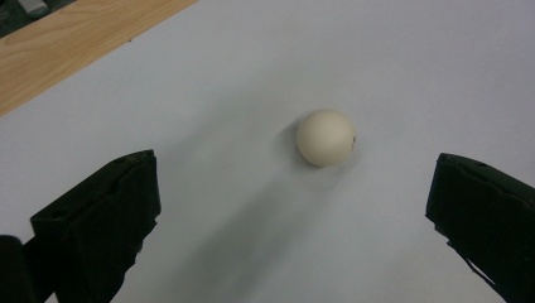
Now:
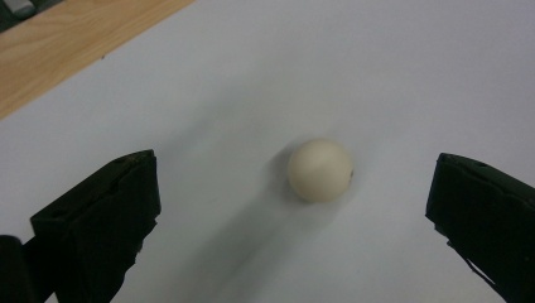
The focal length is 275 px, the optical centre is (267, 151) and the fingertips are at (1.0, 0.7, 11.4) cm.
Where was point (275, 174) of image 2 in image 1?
[285, 144]
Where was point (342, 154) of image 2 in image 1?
[346, 122]
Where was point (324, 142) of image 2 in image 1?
[331, 111]
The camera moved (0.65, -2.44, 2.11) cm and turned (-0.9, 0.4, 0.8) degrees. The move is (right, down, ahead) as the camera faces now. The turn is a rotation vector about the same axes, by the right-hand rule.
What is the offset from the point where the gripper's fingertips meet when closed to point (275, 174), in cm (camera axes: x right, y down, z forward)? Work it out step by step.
Match in image 1: (285, 144)
Lens distortion: small
Corrected for the turn = (285, 144) rotated by (0.9, -0.4, -0.8) degrees = (283, 139)
Shift in y = 139 - 174 = -35 px
Pixels from centre = 139 - 151 = -12 px
Depth = (focal length × move down - pixels from centre × move ahead) / shift = (275 × (-2.44) - (-12) × 2.11) / (-35) = (-671 - (-25.32)) / (-35) = -645.68 / (-35) = 18.4 cm
Right of the camera = (x - centre x) × depth / focal length = (275 - 267) × 18.4 / 275 = 0.5 cm
Down from the camera = (y - centre y) × depth / focal length = (174 - 151) × 18.4 / 275 = 1.5 cm
Offset = (right, down, depth) - fingertips = (0.5, 1.5, 18.4) - (1.0, 0.7, 11.4) = (-0.5, 0.8, 7.0) cm
Would closing now pinch that exact spot? no
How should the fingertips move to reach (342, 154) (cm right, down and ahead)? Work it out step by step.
Match in image 1: (346, 122)
Lens distortion: small
Corrected for the turn = (346, 122) rotated by (0.9, -0.4, -0.8) degrees = (344, 117)
Shift in y = 117 - 154 = -37 px
Pixels from centre = 117 - 151 = -34 px
Depth = (focal length × move down - pixels from centre × move ahead) / shift = (275 × (-2.44) - (-34) × 2.11) / (-37) = (-671 - (-71.74)) / (-37) = -599.26 / (-37) = 16.2 cm
Right of the camera = (x - centre x) × depth / focal length = (342 - 267) × 16.2 / 275 = 4.4 cm
Down from the camera = (y - centre y) × depth / focal length = (154 - 151) × 16.2 / 275 = 0.2 cm
Offset = (right, down, depth) - fingertips = (4.4, 0.2, 16.2) - (1.0, 0.7, 11.4) = (3.4, -0.5, 4.8) cm
Would closing now pinch that exact spot? no
